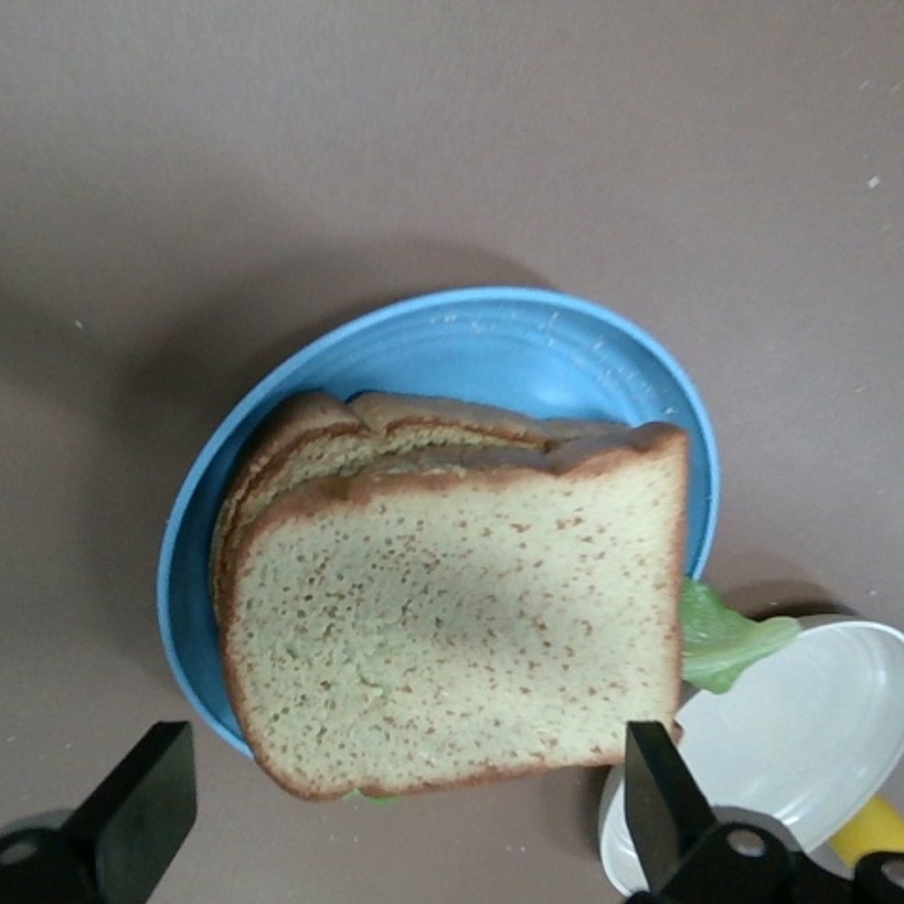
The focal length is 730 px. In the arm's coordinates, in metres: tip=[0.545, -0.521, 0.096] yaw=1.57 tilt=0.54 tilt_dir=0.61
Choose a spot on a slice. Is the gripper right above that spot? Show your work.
Slice: at (454, 616)
Spot straight below the gripper: (374, 632)
Gap right in the picture ≈ 0.022 m
Gap up in the picture ≈ 0.001 m
Picture right, in the arm's axes = (cos(yaw), sin(yaw)) = (cos(1.57), sin(1.57)) = (0.001, 1.000)
Picture up, in the arm's axes = (-sin(yaw), cos(yaw)) = (-1.000, 0.001)
Move = gap right × picture right + gap up × picture up = 0.022 × (0.001, 1.000) + 0.001 × (-1.000, 0.001) = (-0.001, 0.022) m
Target = tip + move = (0.545, -0.521) + (-0.001, 0.022) = (0.544, -0.499) m
Distance to move = √((-0.001)² + 0.022²) = 0.022 m
Lined up (within 0.02 m)? 0.022 ≥ 0.02, so no
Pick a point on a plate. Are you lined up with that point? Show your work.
Plate: at (541, 353)
Spot straight below the gripper: (374, 632)
Gap right in the picture ≈ 0.074 m
Gap up in the picture ≈ 0.046 m
Picture right, in the arm's axes = (cos(yaw), sin(yaw)) = (cos(1.57), sin(1.57)) = (0.001, 1.000)
Picture up, in the arm's axes = (-sin(yaw), cos(yaw)) = (-1.000, 0.001)
Move = gap right × picture right + gap up × picture up = 0.074 × (0.001, 1.000) + 0.046 × (-1.000, 0.001) = (-0.046, 0.074) m
Target = tip + move = (0.545, -0.521) + (-0.046, 0.074) = (0.499, -0.447) m
Distance to move = √((-0.046)² + 0.074²) = 0.087 m
Lined up (within 0.02 m)? 0.087 ≥ 0.02, so no
